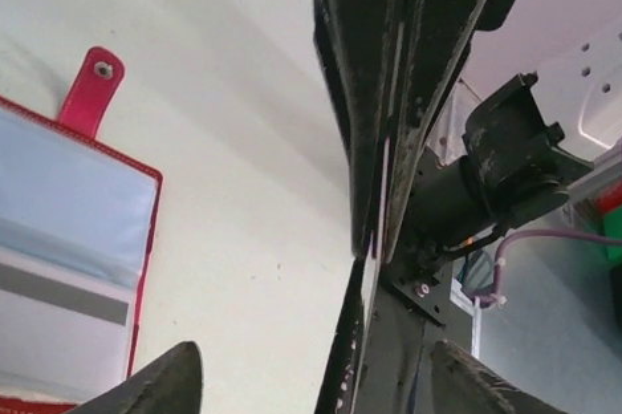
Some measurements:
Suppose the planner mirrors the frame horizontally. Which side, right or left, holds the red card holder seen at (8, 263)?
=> right
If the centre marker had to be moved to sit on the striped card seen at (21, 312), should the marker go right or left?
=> left
